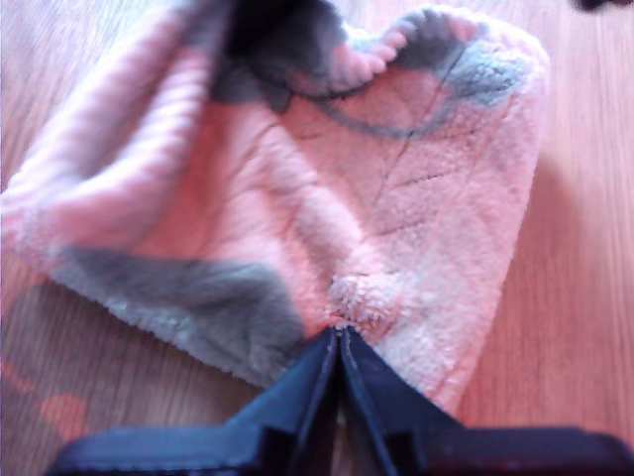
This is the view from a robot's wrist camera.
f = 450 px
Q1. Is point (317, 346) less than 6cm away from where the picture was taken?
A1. nope

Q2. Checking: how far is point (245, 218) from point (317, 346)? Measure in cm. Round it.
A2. 5cm

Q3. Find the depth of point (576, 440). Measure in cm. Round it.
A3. 5cm

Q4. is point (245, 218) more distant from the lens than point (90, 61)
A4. nope

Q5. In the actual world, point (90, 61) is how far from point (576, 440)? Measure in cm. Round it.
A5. 20cm

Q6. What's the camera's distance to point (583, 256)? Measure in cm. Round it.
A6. 16cm

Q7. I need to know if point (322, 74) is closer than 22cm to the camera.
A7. yep

